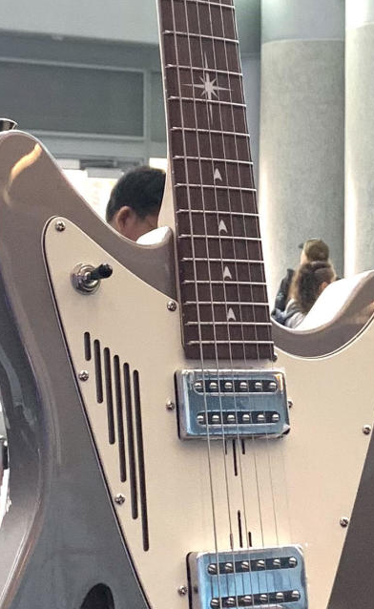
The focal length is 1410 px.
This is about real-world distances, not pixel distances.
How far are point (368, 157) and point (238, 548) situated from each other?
929cm

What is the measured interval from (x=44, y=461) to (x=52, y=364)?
0.10m

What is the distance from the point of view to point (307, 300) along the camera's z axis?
7.49m

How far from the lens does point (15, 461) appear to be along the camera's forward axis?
4.73 feet

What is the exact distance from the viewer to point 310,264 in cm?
750

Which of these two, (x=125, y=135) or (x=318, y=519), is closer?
(x=318, y=519)

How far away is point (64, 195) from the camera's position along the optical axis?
57.2 inches

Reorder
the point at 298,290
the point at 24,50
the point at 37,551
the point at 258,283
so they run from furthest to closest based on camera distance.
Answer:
the point at 24,50 → the point at 298,290 → the point at 258,283 → the point at 37,551

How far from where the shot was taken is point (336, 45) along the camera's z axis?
11.6 metres

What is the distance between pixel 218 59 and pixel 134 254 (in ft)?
1.09

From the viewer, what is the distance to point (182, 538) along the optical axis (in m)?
1.48

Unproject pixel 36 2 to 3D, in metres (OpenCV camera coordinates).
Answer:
(-1.14, -2.29, 10.74)

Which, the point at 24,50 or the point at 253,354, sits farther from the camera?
the point at 24,50

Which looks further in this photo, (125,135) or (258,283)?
(125,135)

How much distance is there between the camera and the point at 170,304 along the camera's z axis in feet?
5.03

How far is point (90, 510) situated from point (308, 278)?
606 cm

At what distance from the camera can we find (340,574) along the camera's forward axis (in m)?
1.61

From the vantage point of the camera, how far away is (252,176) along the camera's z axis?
5.76ft

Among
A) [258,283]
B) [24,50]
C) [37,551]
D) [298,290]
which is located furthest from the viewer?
[24,50]

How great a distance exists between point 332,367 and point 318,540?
0.69ft

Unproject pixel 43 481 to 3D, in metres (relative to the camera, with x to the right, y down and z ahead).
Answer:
(-0.14, 0.18, 1.40)

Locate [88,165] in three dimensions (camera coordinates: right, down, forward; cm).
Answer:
(-82, -115, 1167)

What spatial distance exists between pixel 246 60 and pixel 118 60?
1.11m
